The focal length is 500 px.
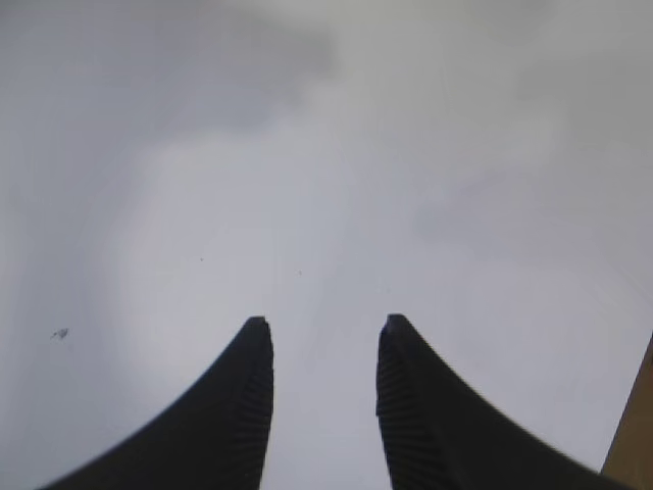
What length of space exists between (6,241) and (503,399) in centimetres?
31.8

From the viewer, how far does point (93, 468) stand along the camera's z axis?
0.210ft

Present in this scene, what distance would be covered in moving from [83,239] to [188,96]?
0.303 feet

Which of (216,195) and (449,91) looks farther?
(449,91)

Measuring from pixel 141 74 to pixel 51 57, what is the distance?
4.1cm

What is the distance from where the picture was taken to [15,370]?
0.855 ft

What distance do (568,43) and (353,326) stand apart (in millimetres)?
228

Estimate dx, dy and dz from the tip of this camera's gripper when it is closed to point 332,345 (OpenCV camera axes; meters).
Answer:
(0.003, 0.048, 0.187)

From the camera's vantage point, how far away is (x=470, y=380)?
33.9 centimetres

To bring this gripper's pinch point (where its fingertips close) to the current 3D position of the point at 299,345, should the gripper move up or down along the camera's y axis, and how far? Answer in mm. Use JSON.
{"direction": "down", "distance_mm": 47}

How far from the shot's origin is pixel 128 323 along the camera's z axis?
273 millimetres

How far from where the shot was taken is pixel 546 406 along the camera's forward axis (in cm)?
35.9

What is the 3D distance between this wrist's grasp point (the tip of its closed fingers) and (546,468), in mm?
65

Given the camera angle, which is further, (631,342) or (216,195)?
(631,342)

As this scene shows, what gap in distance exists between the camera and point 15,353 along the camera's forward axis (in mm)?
260

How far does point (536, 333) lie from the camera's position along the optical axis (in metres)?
0.349

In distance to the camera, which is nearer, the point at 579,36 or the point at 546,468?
the point at 546,468

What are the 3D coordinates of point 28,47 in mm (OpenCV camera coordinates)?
(-145, -86, 243)

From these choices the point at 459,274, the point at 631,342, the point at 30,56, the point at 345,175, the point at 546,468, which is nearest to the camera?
the point at 546,468

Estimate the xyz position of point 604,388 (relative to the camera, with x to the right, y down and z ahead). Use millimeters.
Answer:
(203, 120, 372)

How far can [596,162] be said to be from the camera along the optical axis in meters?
0.343

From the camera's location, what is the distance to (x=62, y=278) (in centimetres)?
26.1

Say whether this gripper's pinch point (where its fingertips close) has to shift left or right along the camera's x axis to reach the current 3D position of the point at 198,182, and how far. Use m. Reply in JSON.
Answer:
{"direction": "left", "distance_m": 0.070}

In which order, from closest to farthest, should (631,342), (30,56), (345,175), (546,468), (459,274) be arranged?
(546,468), (30,56), (345,175), (459,274), (631,342)

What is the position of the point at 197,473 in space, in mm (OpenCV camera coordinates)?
(-16, 30, 62)

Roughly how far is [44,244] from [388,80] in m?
0.207

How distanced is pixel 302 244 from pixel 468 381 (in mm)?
151
